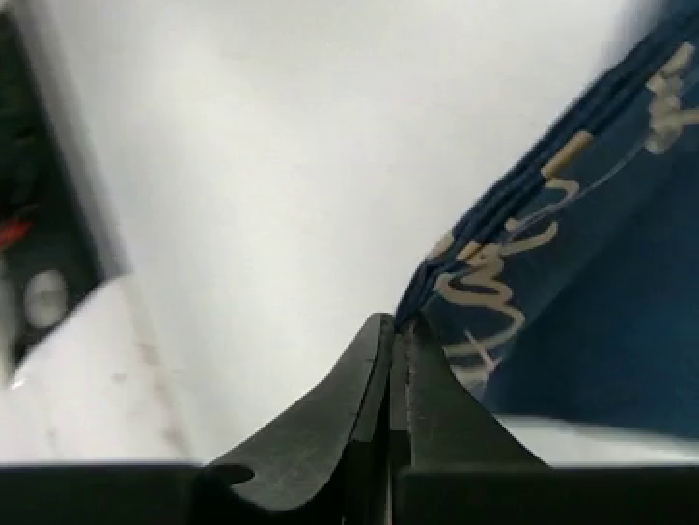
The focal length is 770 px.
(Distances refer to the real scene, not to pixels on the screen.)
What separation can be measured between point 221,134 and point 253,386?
116 mm

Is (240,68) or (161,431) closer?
(240,68)

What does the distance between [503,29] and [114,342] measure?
25.5cm

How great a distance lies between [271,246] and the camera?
33.6 cm

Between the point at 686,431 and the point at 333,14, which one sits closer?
the point at 686,431

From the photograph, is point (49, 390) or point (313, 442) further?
point (49, 390)

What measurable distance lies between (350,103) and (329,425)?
0.232 metres

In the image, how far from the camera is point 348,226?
1.011ft

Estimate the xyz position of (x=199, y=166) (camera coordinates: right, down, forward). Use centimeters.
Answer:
(-7.0, -4.5, 36.7)

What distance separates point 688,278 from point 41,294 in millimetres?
355

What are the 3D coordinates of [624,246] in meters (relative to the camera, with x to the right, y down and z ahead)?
(0.084, -0.005, 0.225)

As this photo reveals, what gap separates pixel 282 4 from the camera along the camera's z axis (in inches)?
13.11

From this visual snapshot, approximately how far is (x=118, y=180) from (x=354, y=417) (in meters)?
0.343

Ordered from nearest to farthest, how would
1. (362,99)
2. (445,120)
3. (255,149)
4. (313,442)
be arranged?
(313,442), (445,120), (362,99), (255,149)

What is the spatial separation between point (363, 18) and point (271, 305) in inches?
5.00

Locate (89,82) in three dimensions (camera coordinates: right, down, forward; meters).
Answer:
(-0.140, -0.099, 0.426)

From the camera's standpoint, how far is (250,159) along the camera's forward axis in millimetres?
345

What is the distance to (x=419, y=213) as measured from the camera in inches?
11.24

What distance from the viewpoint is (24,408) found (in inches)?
17.86

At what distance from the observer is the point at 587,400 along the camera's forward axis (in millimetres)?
236

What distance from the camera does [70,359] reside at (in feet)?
1.405

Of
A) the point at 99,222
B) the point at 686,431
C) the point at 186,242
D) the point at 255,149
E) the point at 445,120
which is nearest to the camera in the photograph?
the point at 686,431

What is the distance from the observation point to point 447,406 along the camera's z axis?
9.6 centimetres
